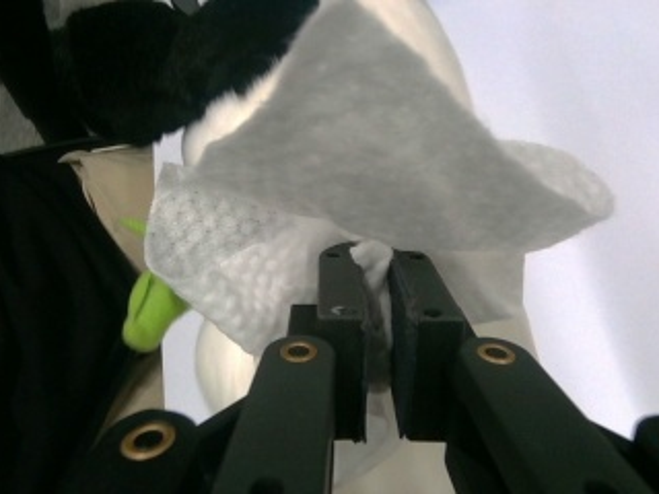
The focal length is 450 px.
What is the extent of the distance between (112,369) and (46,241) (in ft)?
0.363

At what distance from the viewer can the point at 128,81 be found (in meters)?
0.140

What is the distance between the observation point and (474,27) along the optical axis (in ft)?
1.028

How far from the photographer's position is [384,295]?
0.338 ft

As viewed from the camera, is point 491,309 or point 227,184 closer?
point 227,184

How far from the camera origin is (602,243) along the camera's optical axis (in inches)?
9.99

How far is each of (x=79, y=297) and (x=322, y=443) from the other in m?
0.339

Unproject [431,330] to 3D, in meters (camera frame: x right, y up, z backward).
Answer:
(0.017, -0.014, -0.075)

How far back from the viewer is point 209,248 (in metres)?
0.104

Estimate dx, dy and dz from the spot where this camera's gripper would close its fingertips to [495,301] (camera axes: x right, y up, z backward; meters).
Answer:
(0.038, -0.008, -0.011)

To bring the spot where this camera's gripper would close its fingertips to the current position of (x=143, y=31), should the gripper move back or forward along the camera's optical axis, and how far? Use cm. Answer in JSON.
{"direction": "forward", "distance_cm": 2.8}

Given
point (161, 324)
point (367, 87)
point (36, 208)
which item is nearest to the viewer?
point (367, 87)

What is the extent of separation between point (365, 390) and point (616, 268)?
22.9 centimetres

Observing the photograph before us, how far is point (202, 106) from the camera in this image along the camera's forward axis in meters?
0.138

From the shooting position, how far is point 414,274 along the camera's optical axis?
9.2cm

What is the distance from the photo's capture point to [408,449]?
214 millimetres

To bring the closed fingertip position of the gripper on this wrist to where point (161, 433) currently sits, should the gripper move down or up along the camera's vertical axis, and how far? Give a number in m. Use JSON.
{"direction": "down", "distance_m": 0.017}

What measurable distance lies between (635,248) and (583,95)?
0.107 meters

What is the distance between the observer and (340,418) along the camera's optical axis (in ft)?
0.252

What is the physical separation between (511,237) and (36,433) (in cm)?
33.2

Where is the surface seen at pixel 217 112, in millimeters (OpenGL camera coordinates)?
(-34, 41, -135)

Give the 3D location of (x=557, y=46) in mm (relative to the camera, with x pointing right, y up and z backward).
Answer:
(156, 138, -307)

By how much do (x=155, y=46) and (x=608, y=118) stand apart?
274 mm

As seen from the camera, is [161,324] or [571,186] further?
[161,324]

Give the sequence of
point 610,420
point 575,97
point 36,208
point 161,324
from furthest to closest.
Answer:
1. point 36,208
2. point 575,97
3. point 610,420
4. point 161,324

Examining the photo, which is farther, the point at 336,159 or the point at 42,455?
the point at 42,455

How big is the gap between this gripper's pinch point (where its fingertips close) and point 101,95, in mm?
100
